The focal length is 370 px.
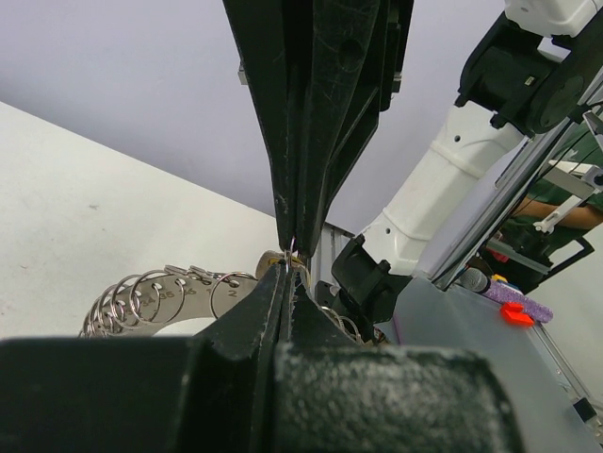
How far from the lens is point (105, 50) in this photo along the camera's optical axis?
2.090ft

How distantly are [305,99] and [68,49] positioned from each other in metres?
0.703

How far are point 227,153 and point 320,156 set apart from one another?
2.000 feet

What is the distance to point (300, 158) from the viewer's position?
14.1 cm

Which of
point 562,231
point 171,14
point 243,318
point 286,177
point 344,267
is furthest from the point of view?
point 562,231

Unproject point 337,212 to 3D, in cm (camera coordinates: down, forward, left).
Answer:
(-3.7, 76.4, -7.9)

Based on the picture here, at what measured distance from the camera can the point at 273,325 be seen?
0.284 ft

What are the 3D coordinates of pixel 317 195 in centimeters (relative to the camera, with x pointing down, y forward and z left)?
(-1.3, 14.3, -0.7)

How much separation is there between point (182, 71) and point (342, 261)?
1.480ft

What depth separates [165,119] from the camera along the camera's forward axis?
68.9 centimetres

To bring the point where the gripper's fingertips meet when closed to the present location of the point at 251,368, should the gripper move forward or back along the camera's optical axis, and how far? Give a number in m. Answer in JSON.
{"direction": "back", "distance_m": 0.099}

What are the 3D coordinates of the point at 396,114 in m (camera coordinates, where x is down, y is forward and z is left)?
(-0.206, 0.658, -0.172)

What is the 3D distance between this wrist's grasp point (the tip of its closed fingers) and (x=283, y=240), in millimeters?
14

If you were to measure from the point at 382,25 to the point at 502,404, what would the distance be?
13.4cm

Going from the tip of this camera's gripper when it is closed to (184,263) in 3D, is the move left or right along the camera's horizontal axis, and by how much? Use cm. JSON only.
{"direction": "left", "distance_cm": 15.3}

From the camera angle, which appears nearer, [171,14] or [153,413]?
[153,413]

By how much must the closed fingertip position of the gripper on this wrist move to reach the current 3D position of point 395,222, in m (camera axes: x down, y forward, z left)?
(-0.027, 0.268, -0.113)

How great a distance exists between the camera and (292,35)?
0.124 m

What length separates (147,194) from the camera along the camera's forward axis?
60.1 centimetres

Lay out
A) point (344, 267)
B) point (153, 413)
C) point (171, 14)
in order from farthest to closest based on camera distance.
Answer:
1. point (171, 14)
2. point (344, 267)
3. point (153, 413)

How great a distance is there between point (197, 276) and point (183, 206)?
1.619 feet

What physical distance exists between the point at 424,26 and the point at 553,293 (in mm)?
2013

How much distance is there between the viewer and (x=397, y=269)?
0.423 m

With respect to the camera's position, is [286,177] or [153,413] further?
[286,177]

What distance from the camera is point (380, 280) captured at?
1.384 feet

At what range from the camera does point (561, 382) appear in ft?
2.244
